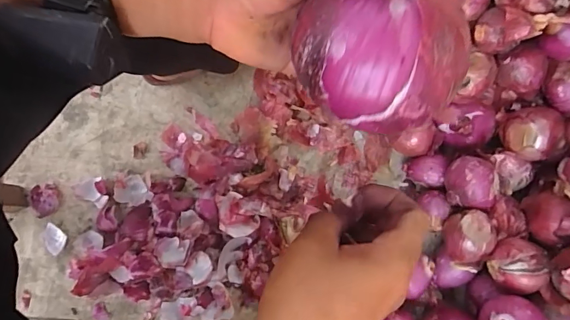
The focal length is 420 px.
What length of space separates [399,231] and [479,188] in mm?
453

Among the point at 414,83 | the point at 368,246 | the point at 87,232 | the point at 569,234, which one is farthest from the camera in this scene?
the point at 87,232

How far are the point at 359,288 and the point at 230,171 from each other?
530 mm

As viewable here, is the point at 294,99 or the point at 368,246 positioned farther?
the point at 294,99

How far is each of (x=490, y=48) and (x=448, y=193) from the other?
0.23 m

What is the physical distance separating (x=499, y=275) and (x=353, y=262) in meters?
0.50

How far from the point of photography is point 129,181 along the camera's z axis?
2.373 ft

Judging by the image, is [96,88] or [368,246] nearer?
[368,246]

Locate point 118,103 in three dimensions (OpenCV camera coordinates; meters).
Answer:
(-0.298, -0.101, 0.749)

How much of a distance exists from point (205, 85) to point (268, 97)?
0.12 m

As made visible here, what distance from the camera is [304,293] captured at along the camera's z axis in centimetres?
22.2

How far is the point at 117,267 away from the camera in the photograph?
26.89 inches

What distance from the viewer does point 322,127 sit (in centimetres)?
75.7

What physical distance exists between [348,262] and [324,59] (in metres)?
0.11

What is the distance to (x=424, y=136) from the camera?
0.70 metres

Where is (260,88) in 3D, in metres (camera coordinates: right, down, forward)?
(-0.044, -0.129, 0.755)

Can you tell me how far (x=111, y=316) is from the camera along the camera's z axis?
70.5 cm

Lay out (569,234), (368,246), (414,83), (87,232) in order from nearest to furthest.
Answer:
(414,83)
(368,246)
(569,234)
(87,232)

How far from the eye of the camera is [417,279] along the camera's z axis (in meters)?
0.66

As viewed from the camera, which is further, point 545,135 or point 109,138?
point 109,138

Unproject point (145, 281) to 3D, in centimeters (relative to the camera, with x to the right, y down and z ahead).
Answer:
(-22.8, 19.8, 68.3)

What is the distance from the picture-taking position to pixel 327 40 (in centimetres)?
19.3

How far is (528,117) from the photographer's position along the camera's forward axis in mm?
638
